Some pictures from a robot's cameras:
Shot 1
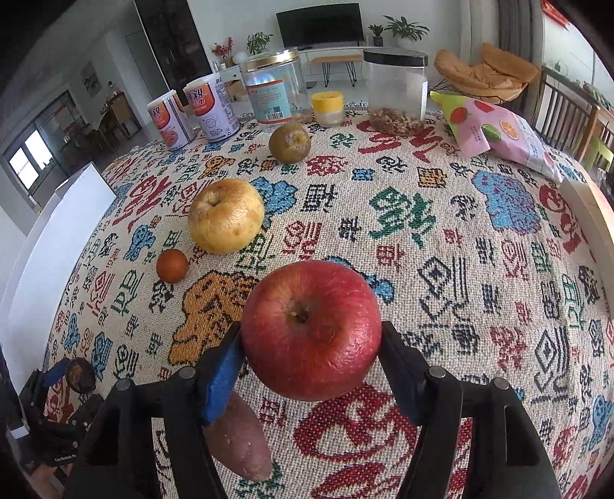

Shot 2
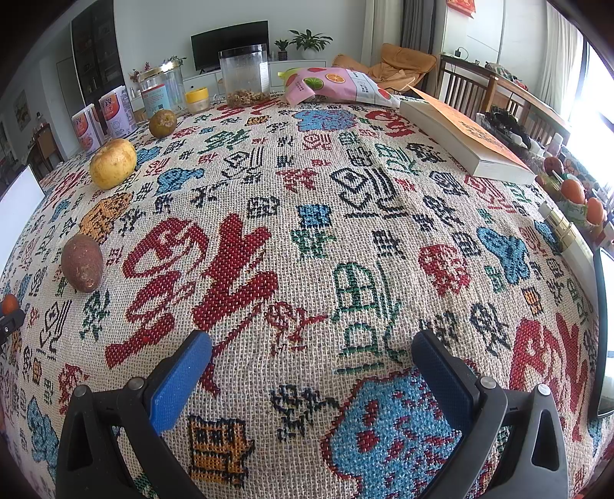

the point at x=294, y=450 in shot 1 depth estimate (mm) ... 114
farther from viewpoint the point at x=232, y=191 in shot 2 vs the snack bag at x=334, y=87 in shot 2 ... snack bag at x=334, y=87 in shot 2
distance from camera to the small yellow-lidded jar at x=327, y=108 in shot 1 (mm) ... 280
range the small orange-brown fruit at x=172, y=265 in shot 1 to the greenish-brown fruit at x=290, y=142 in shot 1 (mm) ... 175
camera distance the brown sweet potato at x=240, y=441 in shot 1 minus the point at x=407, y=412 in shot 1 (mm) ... 27
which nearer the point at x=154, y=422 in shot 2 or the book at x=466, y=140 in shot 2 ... point at x=154, y=422 in shot 2
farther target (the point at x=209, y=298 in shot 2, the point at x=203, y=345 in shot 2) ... point at x=209, y=298 in shot 2
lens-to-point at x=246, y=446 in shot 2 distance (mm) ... 80
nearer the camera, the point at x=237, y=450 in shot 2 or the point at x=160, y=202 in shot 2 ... point at x=237, y=450 in shot 2
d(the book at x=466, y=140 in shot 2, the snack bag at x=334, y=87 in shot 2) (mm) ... 221
